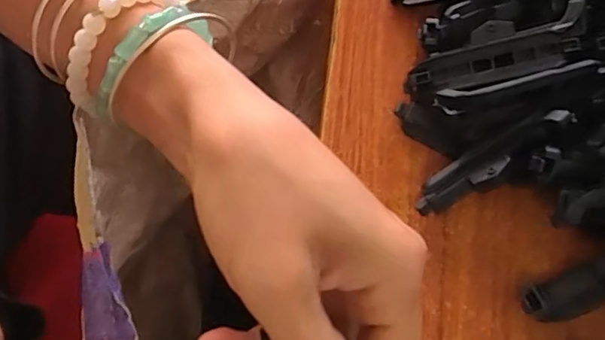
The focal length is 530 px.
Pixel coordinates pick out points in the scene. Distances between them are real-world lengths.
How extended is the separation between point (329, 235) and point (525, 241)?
0.466ft

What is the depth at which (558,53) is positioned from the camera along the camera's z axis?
235 mm

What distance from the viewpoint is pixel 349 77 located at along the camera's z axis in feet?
0.909

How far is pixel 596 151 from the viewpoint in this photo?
0.222m

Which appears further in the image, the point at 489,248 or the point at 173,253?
the point at 173,253

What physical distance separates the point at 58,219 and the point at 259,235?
362mm

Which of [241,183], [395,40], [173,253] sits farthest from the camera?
[173,253]

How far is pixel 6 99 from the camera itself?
36.5 cm

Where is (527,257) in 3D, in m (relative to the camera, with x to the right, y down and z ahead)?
(0.106, 0.041, 0.249)

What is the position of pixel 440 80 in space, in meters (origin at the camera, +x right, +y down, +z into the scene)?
(0.066, -0.043, 0.251)

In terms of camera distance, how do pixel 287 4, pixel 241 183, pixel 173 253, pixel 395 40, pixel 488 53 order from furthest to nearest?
pixel 173 253 > pixel 287 4 > pixel 395 40 > pixel 488 53 > pixel 241 183

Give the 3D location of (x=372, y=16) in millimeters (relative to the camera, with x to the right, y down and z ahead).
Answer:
(37, -82, 282)

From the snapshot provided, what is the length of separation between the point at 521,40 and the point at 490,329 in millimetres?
132

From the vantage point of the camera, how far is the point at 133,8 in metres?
0.200

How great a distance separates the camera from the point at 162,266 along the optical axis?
1.438 feet

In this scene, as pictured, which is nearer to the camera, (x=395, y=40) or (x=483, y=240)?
(x=483, y=240)

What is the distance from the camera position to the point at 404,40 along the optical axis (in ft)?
0.903

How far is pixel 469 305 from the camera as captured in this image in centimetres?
24.2

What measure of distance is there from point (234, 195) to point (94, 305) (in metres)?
0.165

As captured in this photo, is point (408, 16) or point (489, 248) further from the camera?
point (408, 16)

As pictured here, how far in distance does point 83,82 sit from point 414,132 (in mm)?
152

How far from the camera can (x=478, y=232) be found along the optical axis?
0.827 ft

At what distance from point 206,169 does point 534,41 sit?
167 mm
